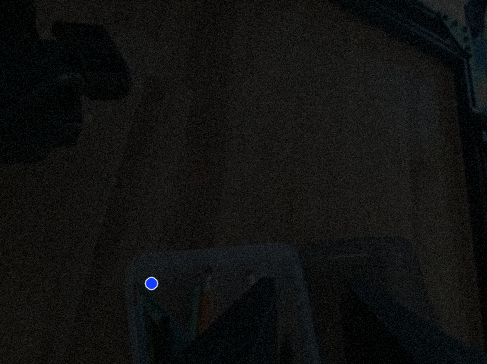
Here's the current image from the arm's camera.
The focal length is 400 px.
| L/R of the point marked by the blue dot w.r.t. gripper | left |
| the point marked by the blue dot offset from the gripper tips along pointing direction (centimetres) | 16.2 |
